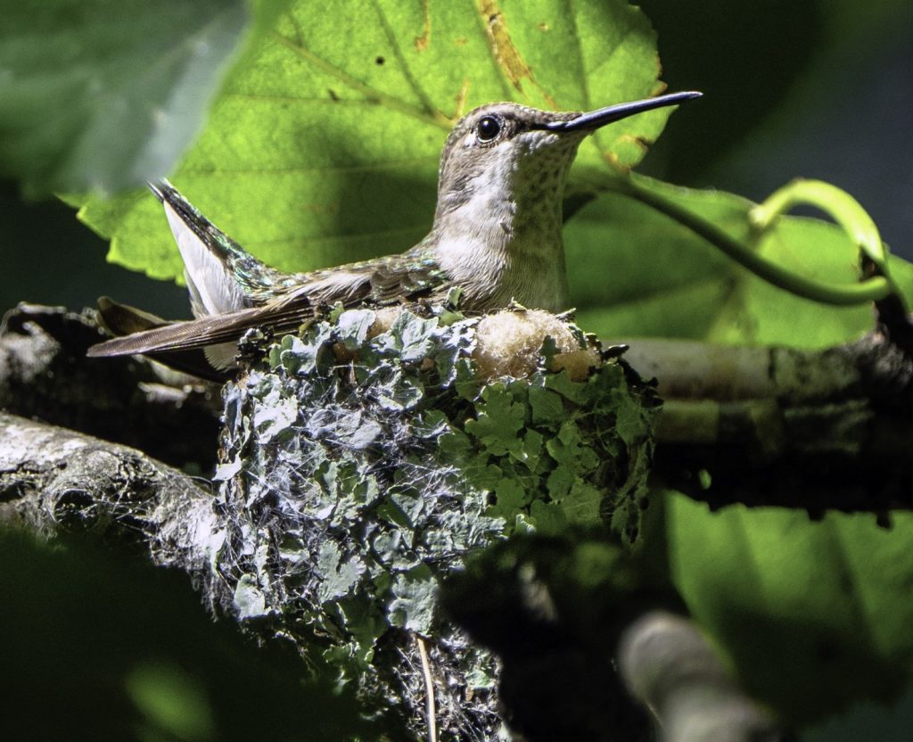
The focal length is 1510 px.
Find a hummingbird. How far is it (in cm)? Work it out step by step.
Location: (457, 247)
Edges: (92, 351), (695, 96)
Apparent size = √((695 - 92)² + (351 - 96)²) = 655 px
Physical size ≈ 7.2 cm
Depth = focal length · physical size / apparent size = 1510 · 7.2 / 655 = 16.6 cm
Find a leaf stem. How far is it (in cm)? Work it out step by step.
Location: (753, 258)
Edges: (603, 184), (884, 296)
Apparent size = √((884 - 603)² + (296 - 184)²) = 302 px
Physical size ≈ 3.2 cm
Depth = focal length · physical size / apparent size = 1510 · 3.2 / 302 = 16.0 cm
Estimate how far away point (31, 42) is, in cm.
8.9
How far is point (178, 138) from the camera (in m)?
0.087
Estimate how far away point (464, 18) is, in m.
0.162
